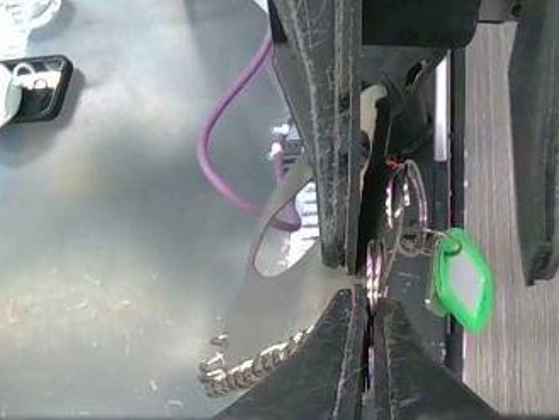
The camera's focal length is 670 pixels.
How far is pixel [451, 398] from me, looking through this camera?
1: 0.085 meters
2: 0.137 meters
1
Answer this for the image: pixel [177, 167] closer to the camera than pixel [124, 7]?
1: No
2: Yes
2
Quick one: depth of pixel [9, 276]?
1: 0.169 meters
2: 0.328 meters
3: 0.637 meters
3
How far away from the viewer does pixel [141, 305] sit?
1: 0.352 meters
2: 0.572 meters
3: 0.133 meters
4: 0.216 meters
2
